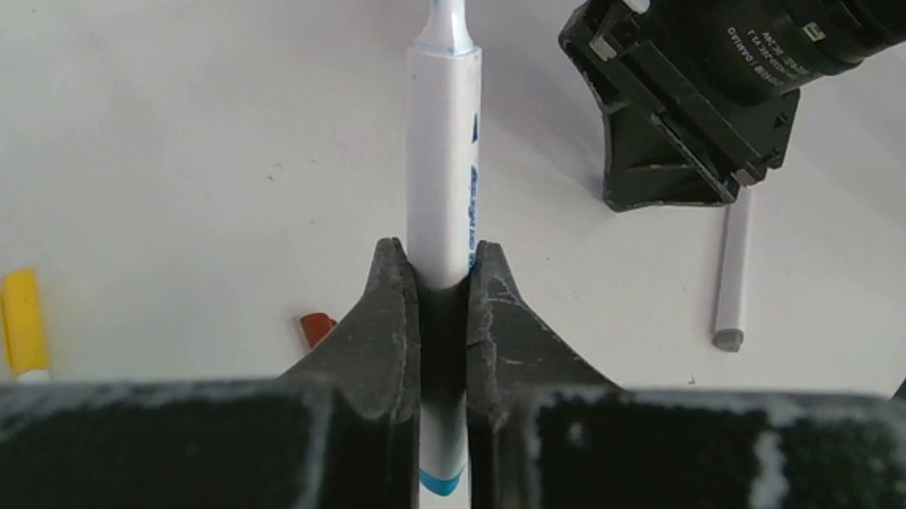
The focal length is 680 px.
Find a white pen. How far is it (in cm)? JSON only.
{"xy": [441, 56], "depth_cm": 9.9}
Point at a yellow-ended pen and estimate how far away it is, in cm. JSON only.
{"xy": [18, 297], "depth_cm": 25.6}
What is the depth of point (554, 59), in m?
0.402
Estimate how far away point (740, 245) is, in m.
0.346
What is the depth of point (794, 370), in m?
0.320
